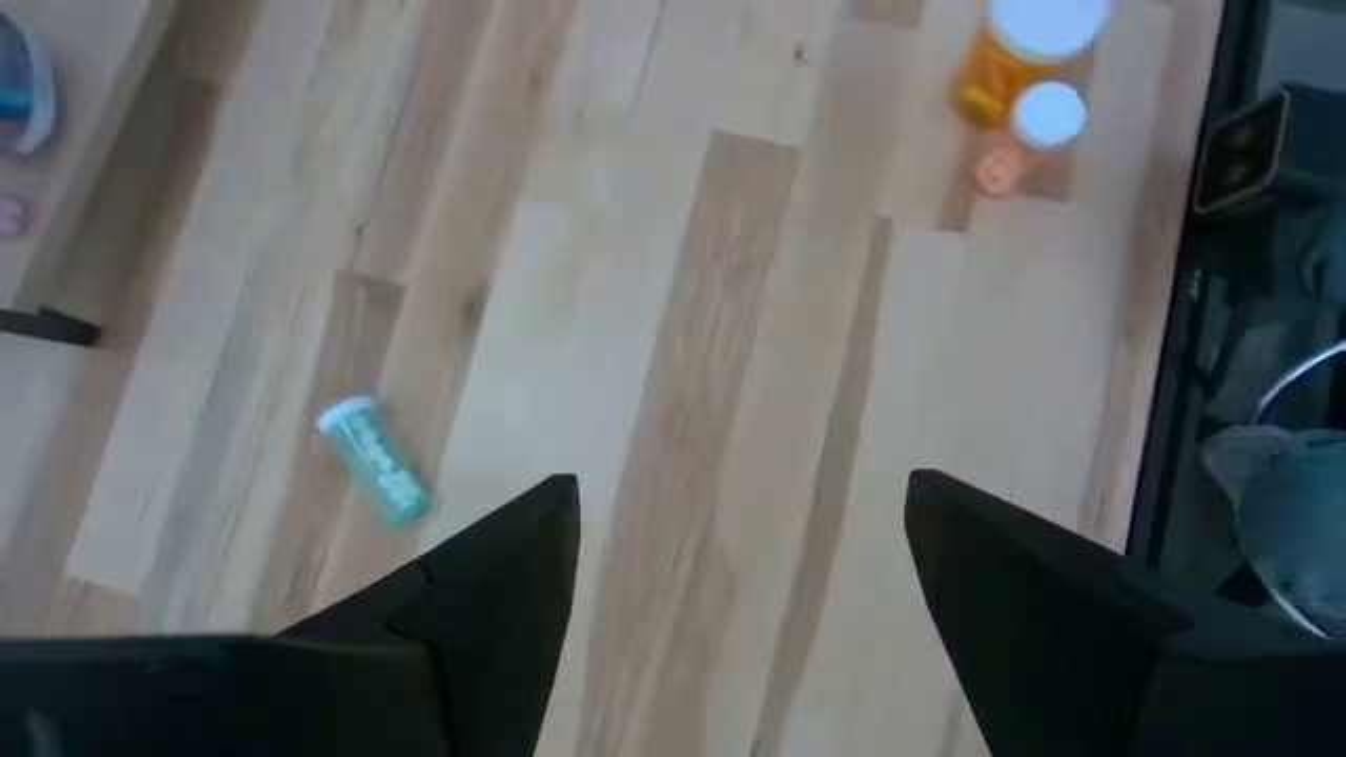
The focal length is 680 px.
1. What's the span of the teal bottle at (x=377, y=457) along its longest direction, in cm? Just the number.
6.5
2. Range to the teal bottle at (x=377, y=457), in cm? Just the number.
32.5
